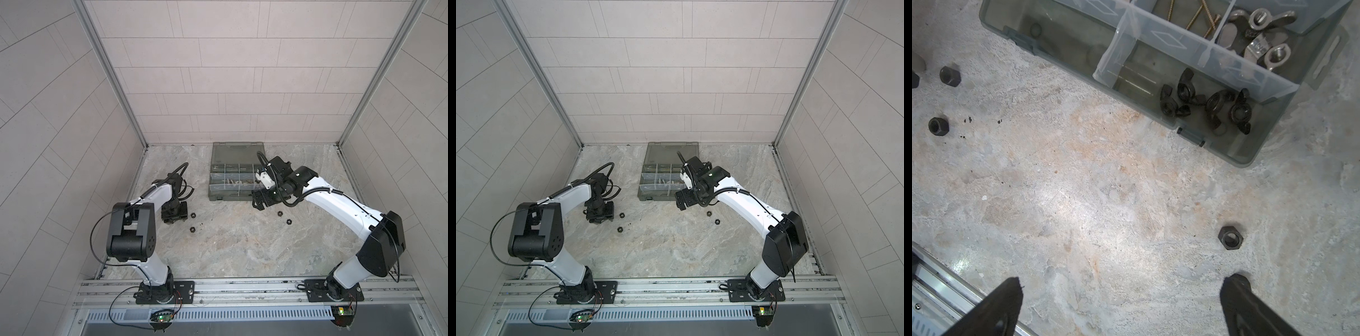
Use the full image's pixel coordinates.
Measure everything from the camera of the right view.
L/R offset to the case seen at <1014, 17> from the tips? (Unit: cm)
About 12.1 cm left.
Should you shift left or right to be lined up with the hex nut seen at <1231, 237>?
It's right for the hex nut seen at <1231, 237>.
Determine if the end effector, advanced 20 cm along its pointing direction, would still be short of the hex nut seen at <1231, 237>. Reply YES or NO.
NO.
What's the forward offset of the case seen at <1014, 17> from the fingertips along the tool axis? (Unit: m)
Close to 0.233 m.
